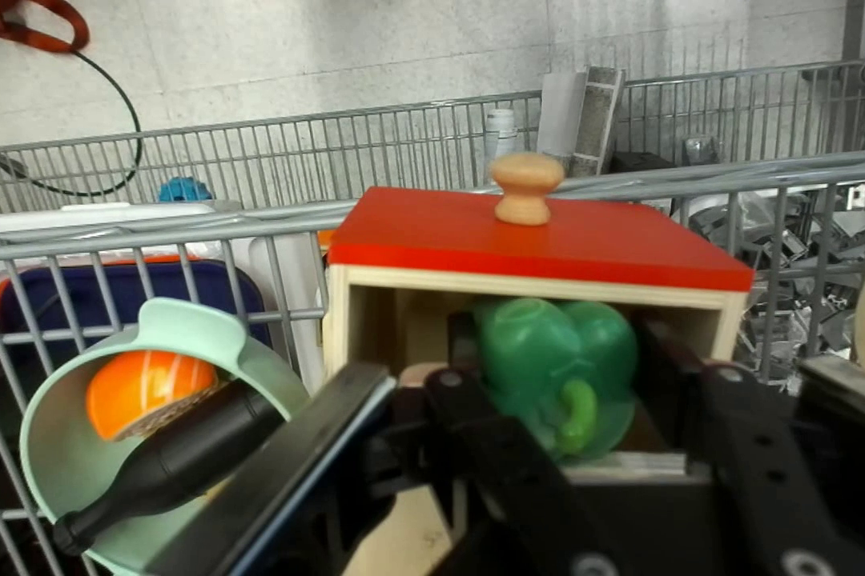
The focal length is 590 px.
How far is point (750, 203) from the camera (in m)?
0.67
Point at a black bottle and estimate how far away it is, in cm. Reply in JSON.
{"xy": [194, 450], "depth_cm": 23.4}
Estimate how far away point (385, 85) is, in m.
0.90
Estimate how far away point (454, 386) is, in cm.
12.2
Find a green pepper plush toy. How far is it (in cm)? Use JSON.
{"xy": [557, 346], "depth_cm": 14.1}
